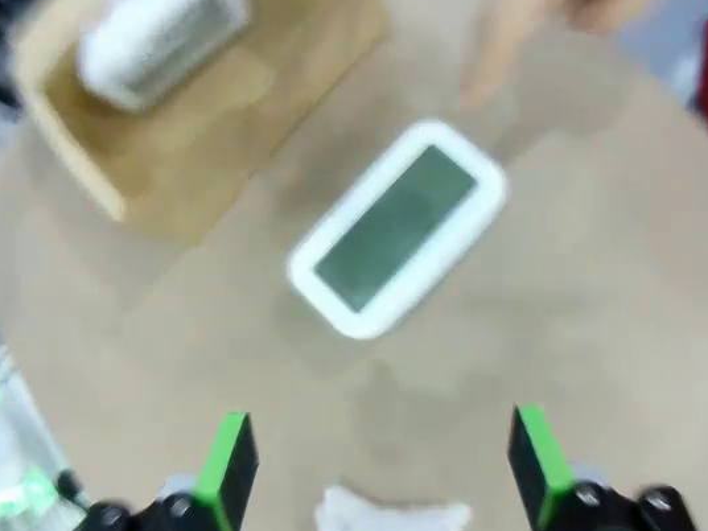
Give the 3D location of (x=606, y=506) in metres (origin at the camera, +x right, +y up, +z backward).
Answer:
(0.055, -0.053, -0.086)

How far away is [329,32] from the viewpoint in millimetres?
295

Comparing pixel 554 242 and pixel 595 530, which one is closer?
pixel 595 530

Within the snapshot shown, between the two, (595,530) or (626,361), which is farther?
(626,361)

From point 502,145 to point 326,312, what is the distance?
16.8 cm

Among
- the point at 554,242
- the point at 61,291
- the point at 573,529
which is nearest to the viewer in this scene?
the point at 573,529

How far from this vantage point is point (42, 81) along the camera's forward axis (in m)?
0.322

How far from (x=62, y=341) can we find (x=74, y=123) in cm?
19.6

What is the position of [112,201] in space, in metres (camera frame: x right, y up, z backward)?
(-0.154, 0.042, -0.279)

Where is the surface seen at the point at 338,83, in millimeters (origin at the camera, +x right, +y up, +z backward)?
(-13, 140, -354)

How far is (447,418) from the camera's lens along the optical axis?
303mm

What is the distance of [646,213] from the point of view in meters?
0.292

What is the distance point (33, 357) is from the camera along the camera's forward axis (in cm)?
38.7

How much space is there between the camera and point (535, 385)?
11.57 inches

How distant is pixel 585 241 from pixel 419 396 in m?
0.154

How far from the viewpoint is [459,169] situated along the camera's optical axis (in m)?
0.278

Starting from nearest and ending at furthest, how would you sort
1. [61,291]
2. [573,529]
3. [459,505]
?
[573,529], [459,505], [61,291]

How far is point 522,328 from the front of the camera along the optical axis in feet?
0.988

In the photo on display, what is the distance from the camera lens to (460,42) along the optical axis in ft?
1.111

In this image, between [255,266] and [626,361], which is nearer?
[626,361]

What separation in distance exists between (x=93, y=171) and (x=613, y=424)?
387 millimetres

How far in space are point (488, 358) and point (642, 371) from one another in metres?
0.110

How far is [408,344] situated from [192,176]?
0.182 meters
